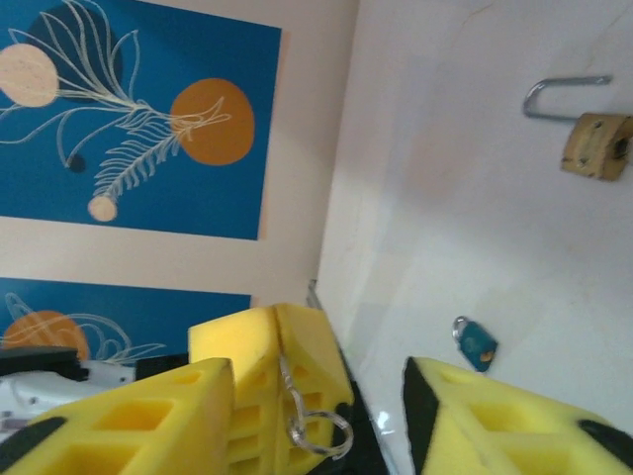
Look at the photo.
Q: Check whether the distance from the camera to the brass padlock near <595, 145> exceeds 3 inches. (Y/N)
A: Y
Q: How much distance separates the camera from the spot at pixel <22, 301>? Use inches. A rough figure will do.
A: Around 31 inches.
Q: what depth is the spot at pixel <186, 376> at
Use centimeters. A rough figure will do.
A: The depth is 8 centimeters.
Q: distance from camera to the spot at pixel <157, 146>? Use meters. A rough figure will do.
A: Estimated at 0.74 meters.
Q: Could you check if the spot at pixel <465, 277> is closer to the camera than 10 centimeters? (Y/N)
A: N
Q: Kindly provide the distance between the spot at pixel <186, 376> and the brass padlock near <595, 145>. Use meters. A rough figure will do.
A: It's about 0.20 meters.
